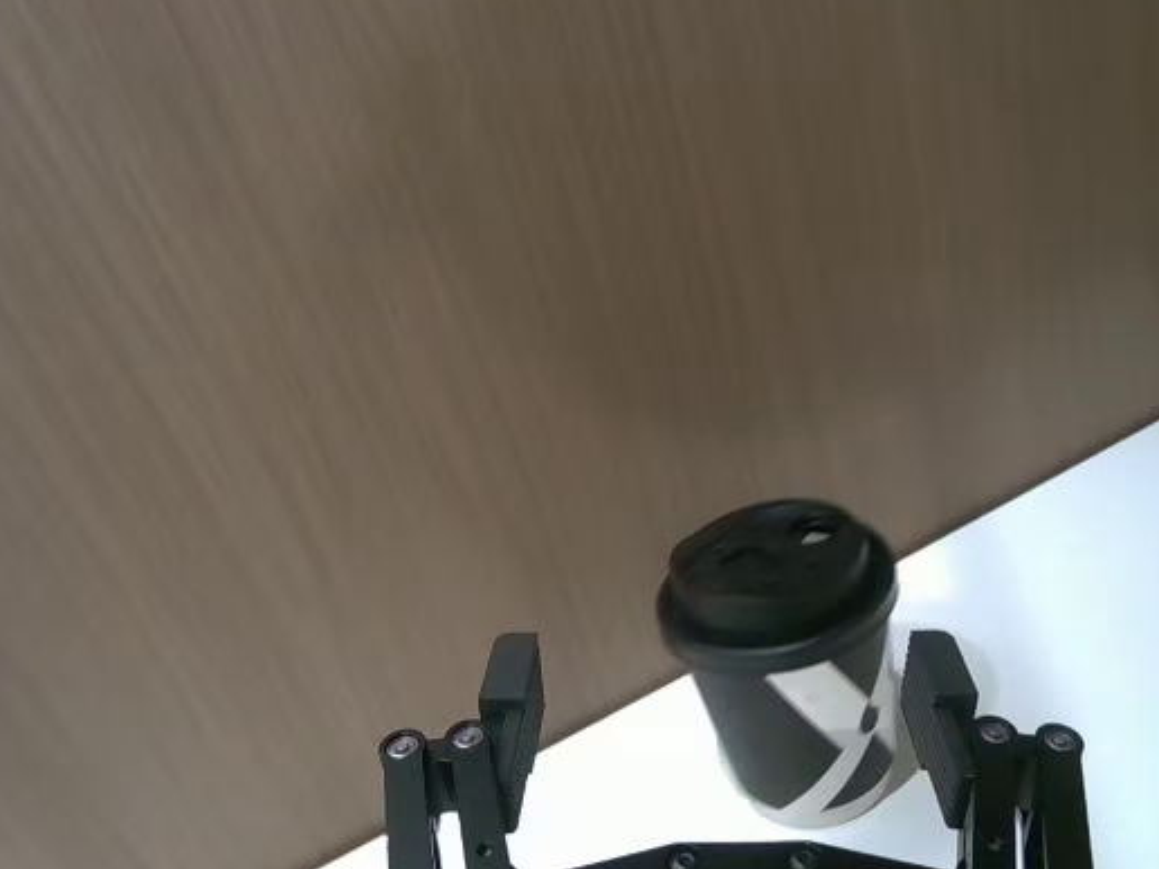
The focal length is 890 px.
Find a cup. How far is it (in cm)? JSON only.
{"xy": [776, 598], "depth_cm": 29.1}
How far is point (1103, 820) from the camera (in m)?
0.31
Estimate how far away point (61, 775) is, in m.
0.33
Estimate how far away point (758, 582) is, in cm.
30.3
